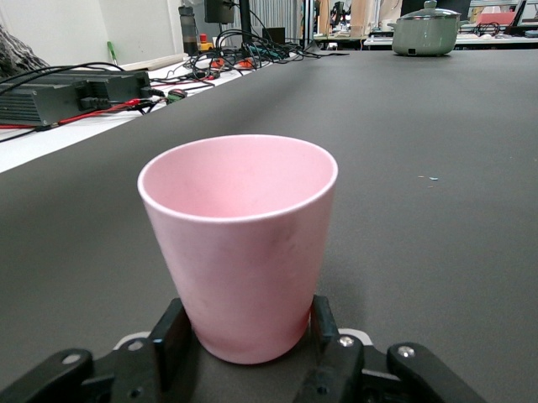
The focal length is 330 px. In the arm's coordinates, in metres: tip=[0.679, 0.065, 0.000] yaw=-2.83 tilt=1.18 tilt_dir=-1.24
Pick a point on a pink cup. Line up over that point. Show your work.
Pink cup: at (238, 205)
Spot straight below the gripper: (251, 328)
Gap right in the picture ≈ -0.003 m
Gap up in the picture ≈ 0.023 m
Picture right, in the arm's axes = (cos(yaw), sin(yaw)) = (cos(-2.83), sin(-2.83)) = (-0.952, -0.307)
Picture up, in the arm's axes = (-sin(yaw), cos(yaw)) = (0.307, -0.952)
Move = gap right × picture right + gap up × picture up = -0.003 × (-0.952, -0.307) + 0.023 × (0.307, -0.952) = (0.010, -0.021) m
New position = tip + move = (0.679, 0.065) + (0.010, -0.021) = (0.689, 0.044) m
Length of the move = √(0.010² + (-0.021)²) = 0.023 m
Lined up before the move (within 0.02 m)? 0.023 ≥ 0.02, so no
